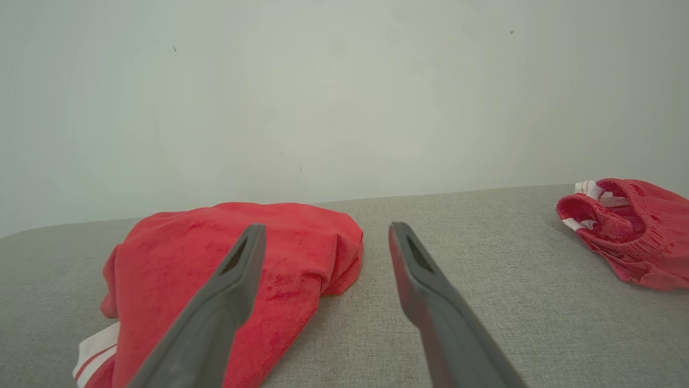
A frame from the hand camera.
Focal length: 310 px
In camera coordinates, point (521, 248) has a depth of 30.8 centimeters.
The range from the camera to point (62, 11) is 55.0 centimeters.
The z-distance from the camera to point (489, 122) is 58.5 centimeters.
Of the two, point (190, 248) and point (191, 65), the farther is point (191, 65).
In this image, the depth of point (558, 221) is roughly 35.3 centimeters.
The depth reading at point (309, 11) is 53.4 centimeters.
